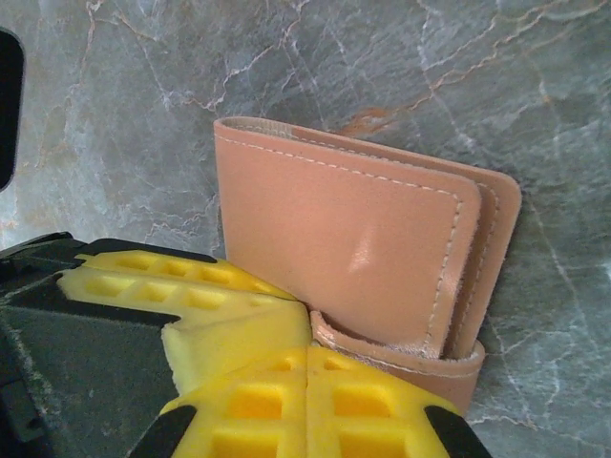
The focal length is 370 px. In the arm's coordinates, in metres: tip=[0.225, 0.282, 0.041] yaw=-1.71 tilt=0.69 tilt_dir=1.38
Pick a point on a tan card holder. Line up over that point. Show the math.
Tan card holder: at (387, 238)
Where the gripper would land: (365, 316)
Error right in the picture ≈ 0.012 m
Error up in the picture ≈ 0.035 m
Picture right, in the arm's axes = (cos(yaw), sin(yaw)) = (cos(-1.71), sin(-1.71)) = (-0.139, -0.990)
Picture up, in the arm's axes = (-sin(yaw), cos(yaw)) = (0.990, -0.139)
Move = error right * picture right + error up * picture up = 0.012 * (-0.139, -0.990) + 0.035 * (0.990, -0.139) = (0.033, -0.017) m
Goal = tip + move = (0.225, 0.282) + (0.033, -0.017) = (0.258, 0.265) m
Length of the move = sqrt(0.033^2 + (-0.017)^2) = 0.037 m
Lined up before the move (within 0.02 m)? 0.037 >= 0.02, so no
